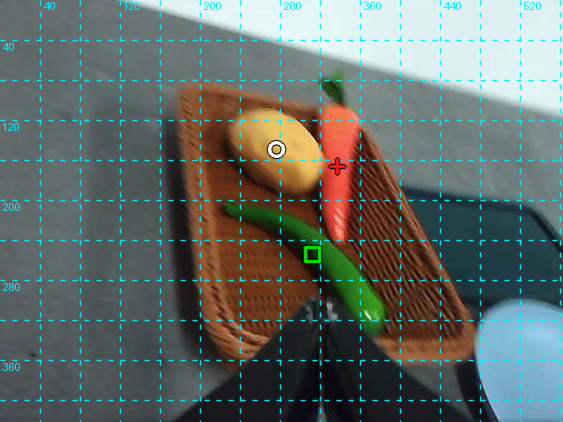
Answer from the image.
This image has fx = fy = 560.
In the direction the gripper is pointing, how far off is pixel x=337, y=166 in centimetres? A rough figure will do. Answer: 37 cm
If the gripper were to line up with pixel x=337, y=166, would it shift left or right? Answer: Right
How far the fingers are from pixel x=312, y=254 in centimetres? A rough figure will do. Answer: 31 cm
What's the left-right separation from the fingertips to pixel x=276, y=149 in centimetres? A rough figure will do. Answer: 4 cm to the left
